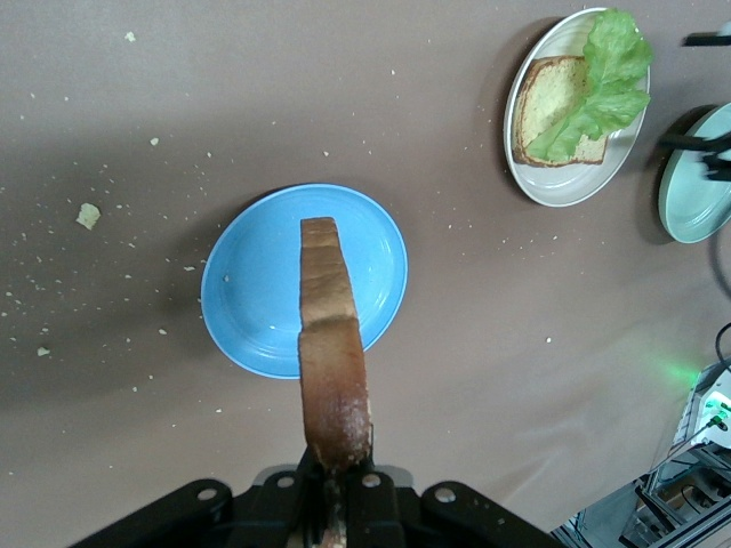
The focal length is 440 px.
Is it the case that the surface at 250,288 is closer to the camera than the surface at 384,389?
yes

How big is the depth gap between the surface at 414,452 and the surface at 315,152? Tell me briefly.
22.5 cm farther.

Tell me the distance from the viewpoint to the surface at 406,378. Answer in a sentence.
I'd say 54.6 cm.

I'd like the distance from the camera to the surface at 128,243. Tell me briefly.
Depth: 35.2 cm.

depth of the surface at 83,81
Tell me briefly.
Looks like 29.9 cm.

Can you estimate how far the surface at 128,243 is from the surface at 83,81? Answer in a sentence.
It's about 11.9 cm.

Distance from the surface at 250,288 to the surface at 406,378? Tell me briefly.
Somewhere around 23.7 cm.

